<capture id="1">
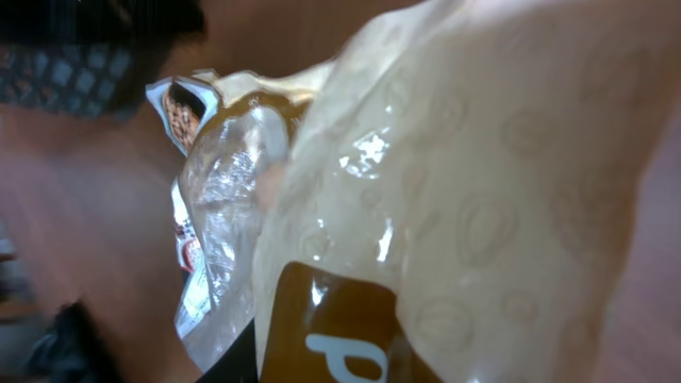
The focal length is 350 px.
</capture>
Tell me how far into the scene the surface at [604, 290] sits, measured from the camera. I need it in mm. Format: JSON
{"value_mm": 213}
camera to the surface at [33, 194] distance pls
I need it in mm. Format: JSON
{"value_mm": 536}
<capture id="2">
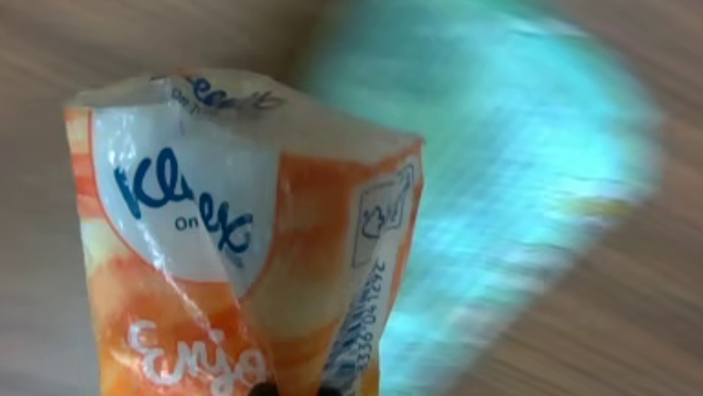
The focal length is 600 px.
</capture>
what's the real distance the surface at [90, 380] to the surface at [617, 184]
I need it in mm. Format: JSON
{"value_mm": 163}
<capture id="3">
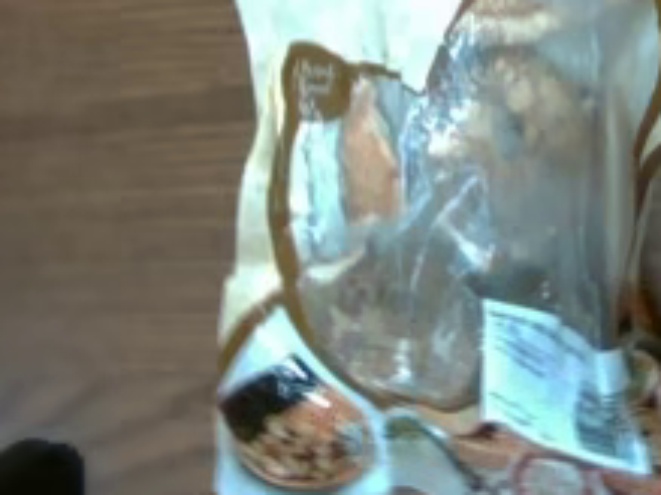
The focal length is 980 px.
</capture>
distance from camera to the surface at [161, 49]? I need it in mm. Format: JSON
{"value_mm": 301}
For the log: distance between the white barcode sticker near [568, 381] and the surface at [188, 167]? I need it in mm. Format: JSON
{"value_mm": 137}
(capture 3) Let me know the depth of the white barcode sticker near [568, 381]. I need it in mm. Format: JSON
{"value_mm": 232}
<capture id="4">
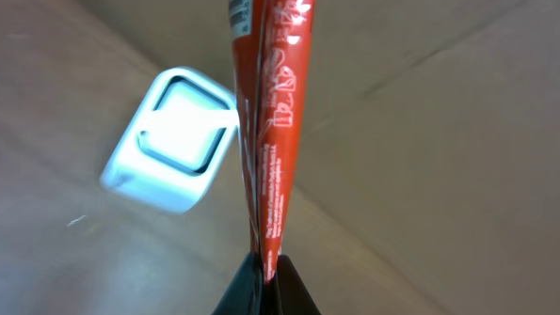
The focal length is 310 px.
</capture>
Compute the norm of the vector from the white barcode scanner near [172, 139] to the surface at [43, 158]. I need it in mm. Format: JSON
{"value_mm": 125}
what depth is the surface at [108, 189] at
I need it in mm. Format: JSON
{"value_mm": 303}
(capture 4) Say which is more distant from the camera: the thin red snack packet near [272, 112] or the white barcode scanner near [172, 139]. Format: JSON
{"value": "white barcode scanner"}
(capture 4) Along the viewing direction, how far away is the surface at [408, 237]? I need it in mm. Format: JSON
{"value_mm": 441}
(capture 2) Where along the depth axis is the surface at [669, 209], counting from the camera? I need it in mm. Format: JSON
{"value_mm": 168}
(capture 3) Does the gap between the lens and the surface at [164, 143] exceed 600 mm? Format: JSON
{"value": false}
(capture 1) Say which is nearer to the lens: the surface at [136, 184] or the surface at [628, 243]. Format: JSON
{"value": "surface at [628, 243]"}
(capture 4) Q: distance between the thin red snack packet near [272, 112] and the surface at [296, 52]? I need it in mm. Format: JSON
{"value_mm": 17}
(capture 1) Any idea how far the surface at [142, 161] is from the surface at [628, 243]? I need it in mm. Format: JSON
{"value_mm": 484}
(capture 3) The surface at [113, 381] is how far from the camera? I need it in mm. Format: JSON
{"value_mm": 344}
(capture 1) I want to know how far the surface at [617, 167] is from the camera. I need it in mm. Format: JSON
{"value_mm": 218}
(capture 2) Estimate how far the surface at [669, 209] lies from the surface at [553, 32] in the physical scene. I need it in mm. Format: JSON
{"value_mm": 59}
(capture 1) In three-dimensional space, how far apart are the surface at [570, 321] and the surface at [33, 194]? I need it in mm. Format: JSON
{"value_mm": 706}
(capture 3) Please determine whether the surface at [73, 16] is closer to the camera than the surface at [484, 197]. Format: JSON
{"value": false}
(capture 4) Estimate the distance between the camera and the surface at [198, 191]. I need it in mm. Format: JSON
{"value_mm": 297}
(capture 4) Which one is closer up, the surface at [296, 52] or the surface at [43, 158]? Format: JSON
{"value": "surface at [296, 52]"}
